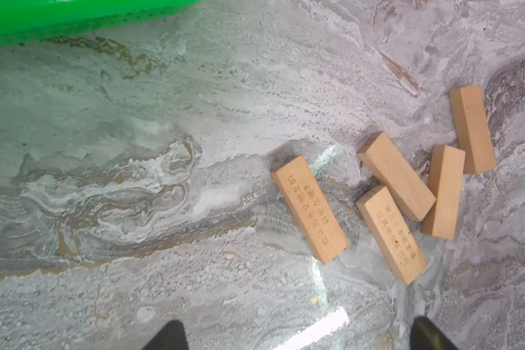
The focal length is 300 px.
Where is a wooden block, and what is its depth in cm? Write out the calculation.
Position in the image: (378, 207)
Opposite edges: (369, 191), (415, 277)
Size in pixels = sqrt((415 - 369)**2 + (277 - 191)**2) = 98 px
True size ~ 7.9 cm
Depth = focal length * true size / size in pixels = 300 * 7.9 / 98 = 24.2 cm
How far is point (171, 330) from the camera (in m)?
0.09
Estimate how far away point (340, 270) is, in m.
0.24
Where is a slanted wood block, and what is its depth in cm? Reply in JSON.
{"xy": [447, 157], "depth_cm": 26.4}
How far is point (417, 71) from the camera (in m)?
0.28
